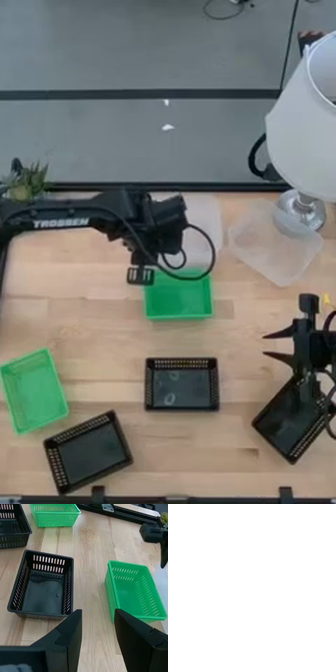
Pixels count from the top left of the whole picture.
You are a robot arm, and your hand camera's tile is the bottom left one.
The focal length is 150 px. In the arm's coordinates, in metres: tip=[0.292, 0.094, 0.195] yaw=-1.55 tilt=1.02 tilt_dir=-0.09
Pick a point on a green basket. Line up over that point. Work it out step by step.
Green basket: at (135, 590)
Where the gripper would land: (68, 667)
Error right in the image ≈ 0.168 m
Error up in the image ≈ 0.196 m
Image right, in the arm's axes = (cos(yaw), sin(yaw)) = (cos(-1.55), sin(-1.55)) = (0.021, -1.000)
Image up, in the arm's axes = (-sin(yaw), cos(yaw)) = (1.000, 0.021)
Move = error right · image right + error up · image up = 0.168 · (0.021, -1.000) + 0.196 · (1.000, 0.021) = (0.200, -0.164) m
Target = tip + move = (0.292, 0.094) + (0.200, -0.164) = (0.492, -0.070) m
Distance to move = √(0.200² + (-0.164)²) = 0.259 m
Lined up before the move (within 0.02 m)? 0.259 ≥ 0.02, so no
